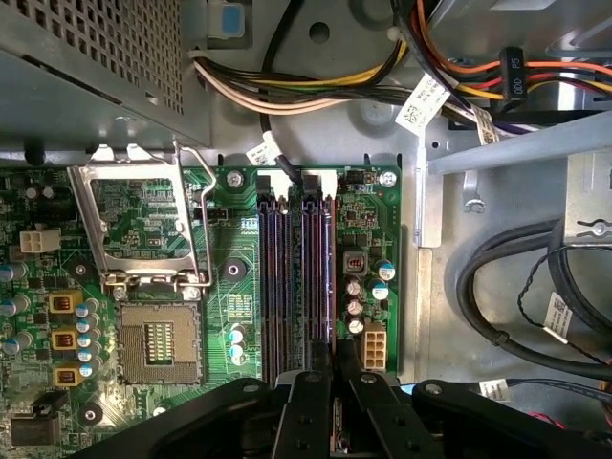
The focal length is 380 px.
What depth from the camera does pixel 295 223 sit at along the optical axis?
0.169 m

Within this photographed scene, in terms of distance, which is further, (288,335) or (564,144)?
(288,335)

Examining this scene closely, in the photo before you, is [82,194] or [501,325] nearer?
[82,194]

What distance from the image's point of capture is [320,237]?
0.167 metres

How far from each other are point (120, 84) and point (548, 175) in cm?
19.4

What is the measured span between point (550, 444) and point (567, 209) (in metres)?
0.091

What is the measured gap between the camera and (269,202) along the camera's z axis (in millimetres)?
169

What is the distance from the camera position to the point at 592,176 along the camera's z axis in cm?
13.6

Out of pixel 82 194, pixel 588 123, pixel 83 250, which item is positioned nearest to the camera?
pixel 588 123

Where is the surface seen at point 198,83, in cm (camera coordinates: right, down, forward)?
(-4.7, -6.6, 16.4)

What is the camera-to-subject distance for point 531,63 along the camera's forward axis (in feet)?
0.508

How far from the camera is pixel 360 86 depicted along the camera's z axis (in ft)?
0.568

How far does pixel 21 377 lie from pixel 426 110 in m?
0.229

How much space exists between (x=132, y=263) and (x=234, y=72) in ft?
0.322

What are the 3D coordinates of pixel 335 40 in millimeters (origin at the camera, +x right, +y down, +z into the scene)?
(14, -93, 180)

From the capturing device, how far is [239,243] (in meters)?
0.180

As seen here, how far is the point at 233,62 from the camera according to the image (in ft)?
0.592
